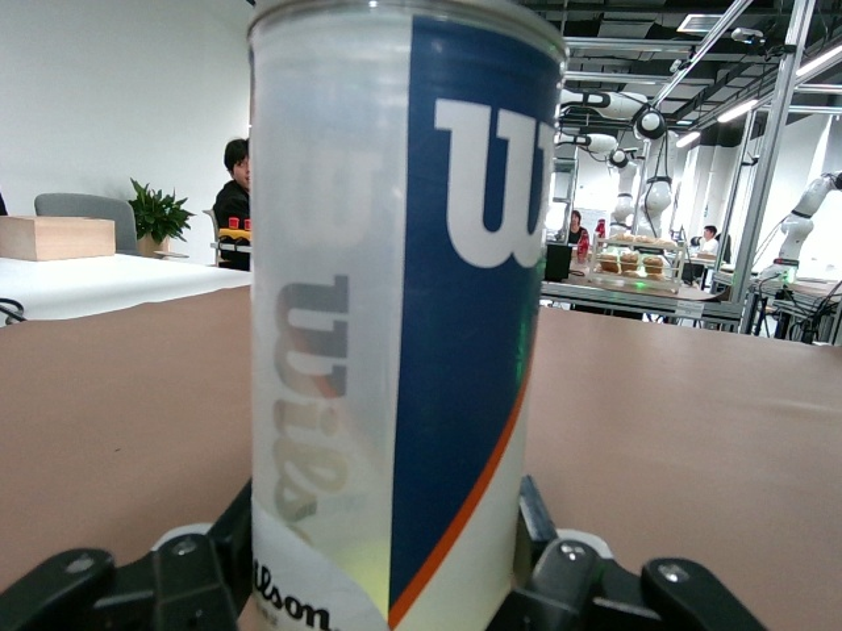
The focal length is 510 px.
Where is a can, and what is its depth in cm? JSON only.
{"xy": [404, 118], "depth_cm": 8.1}
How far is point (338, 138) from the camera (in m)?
0.083
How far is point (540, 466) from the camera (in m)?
0.385
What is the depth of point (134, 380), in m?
0.466
